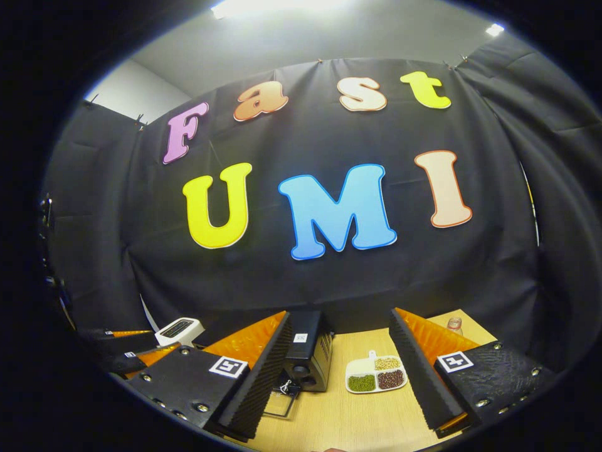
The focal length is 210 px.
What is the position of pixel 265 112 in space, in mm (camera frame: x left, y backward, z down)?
(149, -618, -469)

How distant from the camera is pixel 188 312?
64.1 centimetres

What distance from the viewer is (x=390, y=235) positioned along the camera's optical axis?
0.53 m

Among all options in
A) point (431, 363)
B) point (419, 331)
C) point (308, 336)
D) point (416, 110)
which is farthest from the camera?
point (416, 110)

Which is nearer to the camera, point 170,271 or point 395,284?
point 395,284

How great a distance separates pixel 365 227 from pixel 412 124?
42.3 cm

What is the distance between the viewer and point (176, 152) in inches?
27.32

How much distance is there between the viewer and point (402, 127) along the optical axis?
50.9cm

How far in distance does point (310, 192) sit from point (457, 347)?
54.7cm

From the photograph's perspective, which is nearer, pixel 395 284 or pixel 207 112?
pixel 395 284

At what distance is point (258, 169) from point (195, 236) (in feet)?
1.16

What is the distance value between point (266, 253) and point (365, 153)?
1.504ft

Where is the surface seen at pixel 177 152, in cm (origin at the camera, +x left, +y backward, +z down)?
(55.0, -69.3, -35.2)

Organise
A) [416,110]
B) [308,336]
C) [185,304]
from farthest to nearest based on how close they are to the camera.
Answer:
[185,304], [416,110], [308,336]

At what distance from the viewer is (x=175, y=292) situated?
64.9 centimetres

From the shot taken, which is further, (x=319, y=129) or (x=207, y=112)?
(x=207, y=112)

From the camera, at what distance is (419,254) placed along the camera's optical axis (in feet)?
1.67

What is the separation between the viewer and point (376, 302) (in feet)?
1.80

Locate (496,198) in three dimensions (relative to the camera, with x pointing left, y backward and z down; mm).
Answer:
(-647, -422, -117)

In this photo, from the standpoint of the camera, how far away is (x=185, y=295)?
2.160 ft

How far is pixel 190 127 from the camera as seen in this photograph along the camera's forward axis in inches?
27.28

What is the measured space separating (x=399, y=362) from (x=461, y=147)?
779mm

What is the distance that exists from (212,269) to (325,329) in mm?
444
